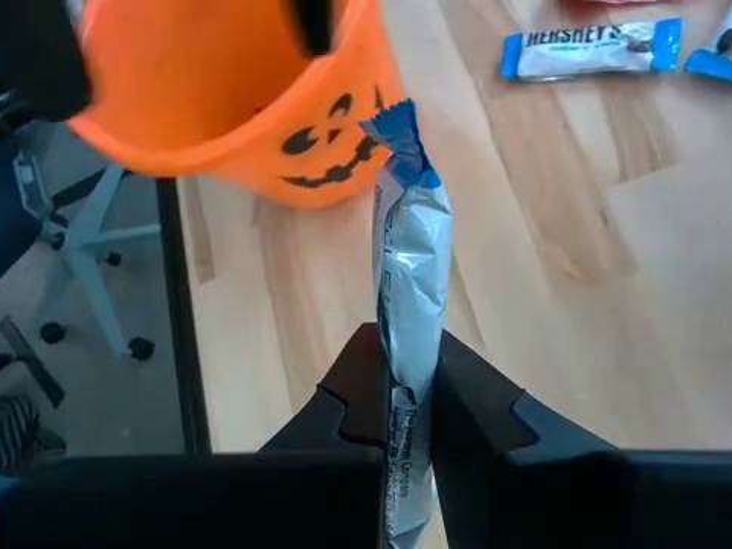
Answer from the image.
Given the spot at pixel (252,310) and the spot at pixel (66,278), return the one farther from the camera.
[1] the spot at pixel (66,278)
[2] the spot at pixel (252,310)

[1] the spot at pixel (66,278)

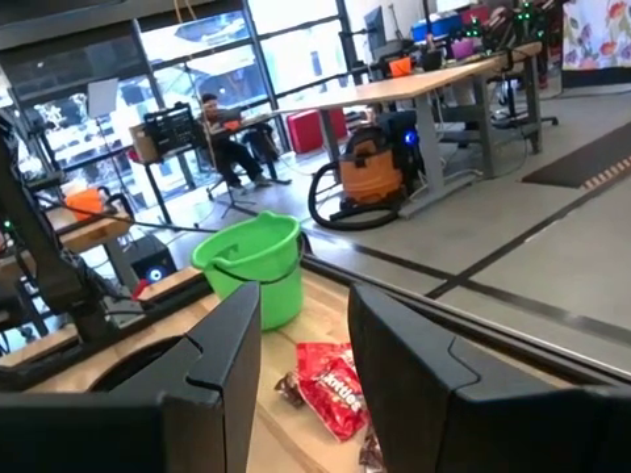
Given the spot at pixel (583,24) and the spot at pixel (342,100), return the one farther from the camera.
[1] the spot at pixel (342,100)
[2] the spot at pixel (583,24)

[2] the spot at pixel (583,24)

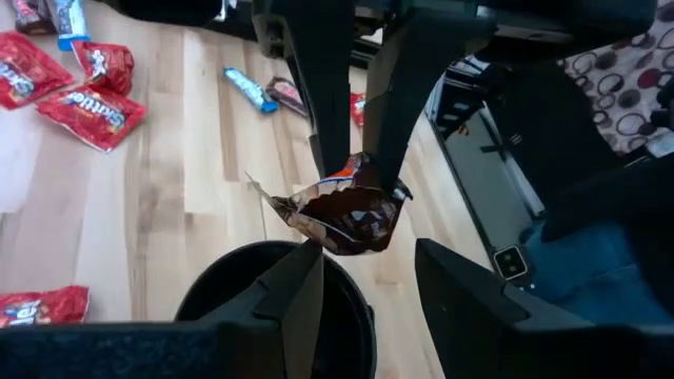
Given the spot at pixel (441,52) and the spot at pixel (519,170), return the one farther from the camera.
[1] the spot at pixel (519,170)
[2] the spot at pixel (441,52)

[1] the spot at pixel (519,170)

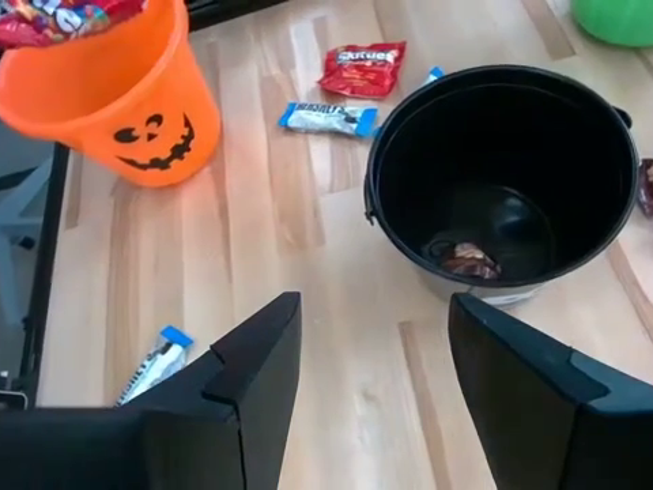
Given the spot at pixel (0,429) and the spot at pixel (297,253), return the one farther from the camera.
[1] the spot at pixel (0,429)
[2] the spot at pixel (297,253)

[2] the spot at pixel (297,253)

